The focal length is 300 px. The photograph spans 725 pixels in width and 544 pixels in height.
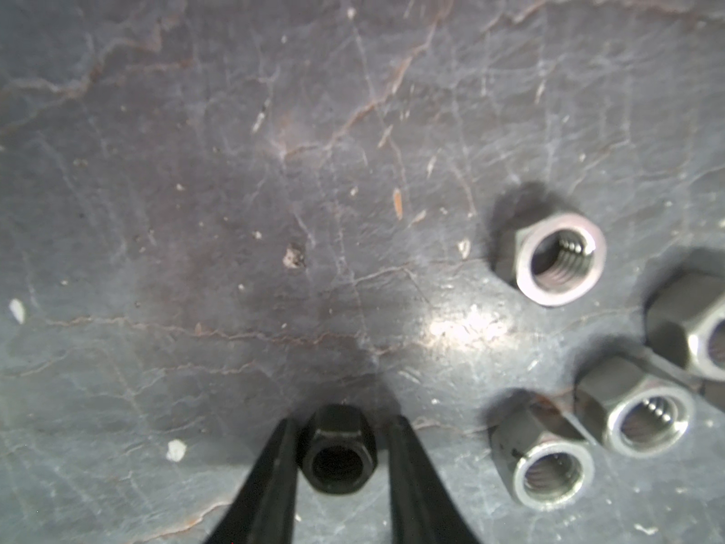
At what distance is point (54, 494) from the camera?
0.320 ft

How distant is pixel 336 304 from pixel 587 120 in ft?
0.250

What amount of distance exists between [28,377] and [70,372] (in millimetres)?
13

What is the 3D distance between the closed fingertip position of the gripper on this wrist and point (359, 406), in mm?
11

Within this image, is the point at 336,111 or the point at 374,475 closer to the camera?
the point at 336,111

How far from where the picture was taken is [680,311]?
0.086 meters

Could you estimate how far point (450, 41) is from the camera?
70 mm

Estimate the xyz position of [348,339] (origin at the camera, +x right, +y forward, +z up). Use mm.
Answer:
(-4, 89, -18)

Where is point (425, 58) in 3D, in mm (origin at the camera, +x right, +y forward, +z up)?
(14, 71, 46)

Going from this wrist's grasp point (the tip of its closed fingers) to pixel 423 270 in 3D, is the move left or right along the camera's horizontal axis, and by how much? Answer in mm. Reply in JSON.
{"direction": "right", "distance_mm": 24}

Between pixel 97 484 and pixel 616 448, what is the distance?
161mm

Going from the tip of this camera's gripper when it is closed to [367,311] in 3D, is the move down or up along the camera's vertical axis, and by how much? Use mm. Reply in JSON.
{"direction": "up", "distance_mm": 38}

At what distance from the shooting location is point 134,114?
0.068 meters

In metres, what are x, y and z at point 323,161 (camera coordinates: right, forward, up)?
(-0.010, 0.075, 0.026)

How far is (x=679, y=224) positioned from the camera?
87 millimetres

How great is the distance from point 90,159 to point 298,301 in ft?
0.204

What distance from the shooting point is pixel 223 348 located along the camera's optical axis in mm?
87

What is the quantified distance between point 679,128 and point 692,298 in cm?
4.1

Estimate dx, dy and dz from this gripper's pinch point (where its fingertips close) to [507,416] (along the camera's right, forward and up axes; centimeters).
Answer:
(5.3, 0.5, 0.6)

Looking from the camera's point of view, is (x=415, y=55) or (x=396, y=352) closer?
(x=415, y=55)

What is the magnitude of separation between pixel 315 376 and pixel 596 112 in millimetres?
98

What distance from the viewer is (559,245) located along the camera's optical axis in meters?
0.084

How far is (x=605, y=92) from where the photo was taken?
0.076m

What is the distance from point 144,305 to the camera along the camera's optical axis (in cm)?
8.2
